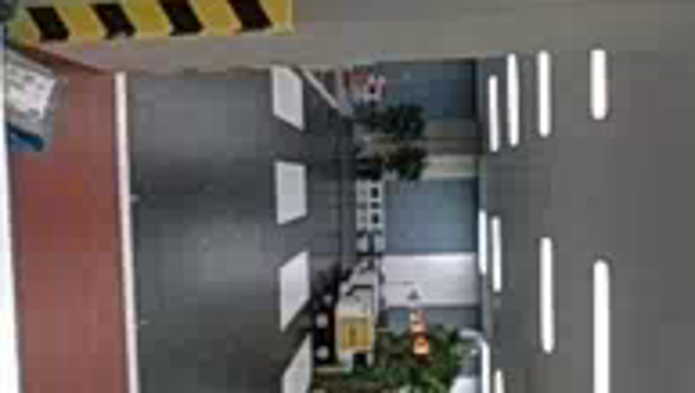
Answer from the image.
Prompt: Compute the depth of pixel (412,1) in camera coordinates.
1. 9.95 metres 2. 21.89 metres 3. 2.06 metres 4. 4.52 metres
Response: 3

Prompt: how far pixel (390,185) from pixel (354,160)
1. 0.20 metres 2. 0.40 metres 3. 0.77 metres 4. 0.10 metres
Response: 3

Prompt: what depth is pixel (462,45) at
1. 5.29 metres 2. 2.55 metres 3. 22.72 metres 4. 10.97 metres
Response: 2

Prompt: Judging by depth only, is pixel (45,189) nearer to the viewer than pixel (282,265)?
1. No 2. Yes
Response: 2

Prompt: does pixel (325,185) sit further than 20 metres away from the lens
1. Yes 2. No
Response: 2

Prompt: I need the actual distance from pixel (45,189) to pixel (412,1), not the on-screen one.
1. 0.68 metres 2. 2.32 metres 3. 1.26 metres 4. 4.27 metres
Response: 3

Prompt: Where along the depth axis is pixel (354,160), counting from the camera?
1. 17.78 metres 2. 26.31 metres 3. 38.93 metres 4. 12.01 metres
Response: 4

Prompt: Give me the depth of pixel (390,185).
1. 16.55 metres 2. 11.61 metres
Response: 2

